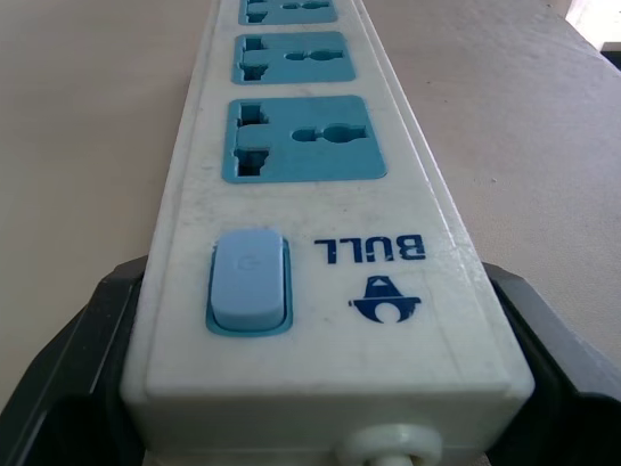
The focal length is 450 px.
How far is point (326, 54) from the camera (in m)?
0.133
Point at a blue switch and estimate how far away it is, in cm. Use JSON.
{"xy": [250, 301], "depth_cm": 6.6}
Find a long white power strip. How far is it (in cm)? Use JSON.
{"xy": [323, 329], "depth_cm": 6.5}
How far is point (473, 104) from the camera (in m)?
0.173
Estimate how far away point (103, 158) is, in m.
0.158
